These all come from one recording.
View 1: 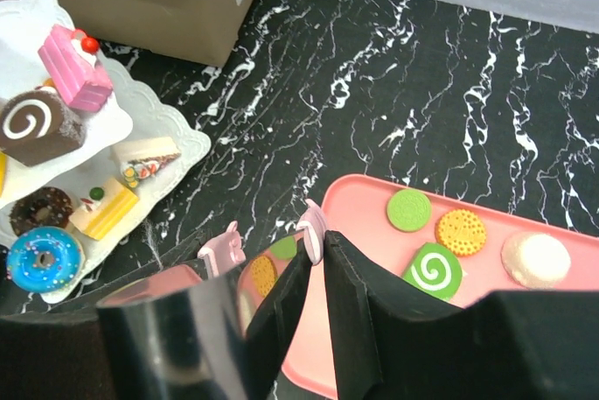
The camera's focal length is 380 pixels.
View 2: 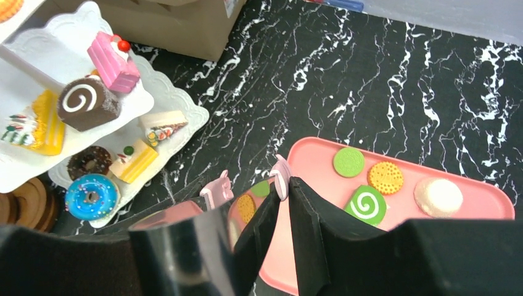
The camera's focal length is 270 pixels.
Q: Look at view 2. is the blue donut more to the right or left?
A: left
